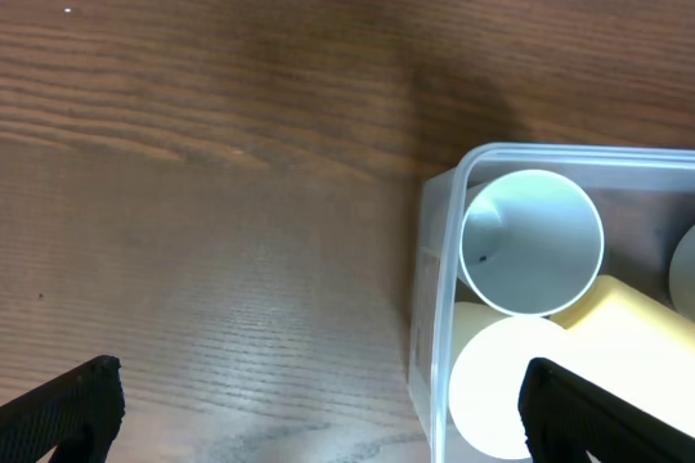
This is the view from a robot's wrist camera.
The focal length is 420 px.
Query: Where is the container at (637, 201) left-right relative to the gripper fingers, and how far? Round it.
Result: 0.24m to the right
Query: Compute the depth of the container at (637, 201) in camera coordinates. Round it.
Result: approx. 0.31m
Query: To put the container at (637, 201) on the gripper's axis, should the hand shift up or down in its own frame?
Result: down
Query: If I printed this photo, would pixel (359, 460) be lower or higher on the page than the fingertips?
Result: lower
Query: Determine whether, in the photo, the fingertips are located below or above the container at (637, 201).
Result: below
